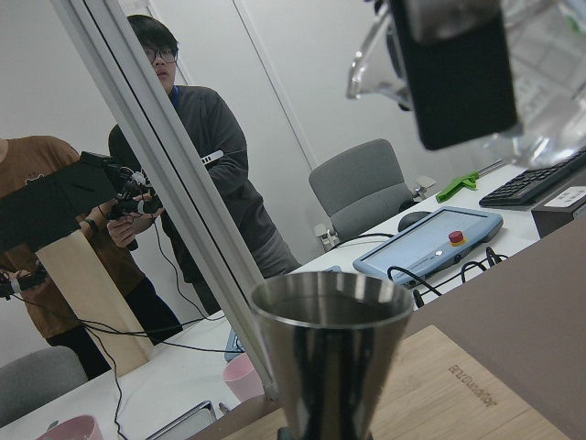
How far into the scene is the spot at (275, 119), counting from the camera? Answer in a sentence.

In camera coordinates, the spot at (275, 119) has a depth of 242.4 cm.

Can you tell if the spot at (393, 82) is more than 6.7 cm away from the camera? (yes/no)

yes

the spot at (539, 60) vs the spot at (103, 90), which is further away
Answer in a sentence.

Between the spot at (539, 60) and the spot at (103, 90), the greater distance from the camera belongs to the spot at (103, 90).

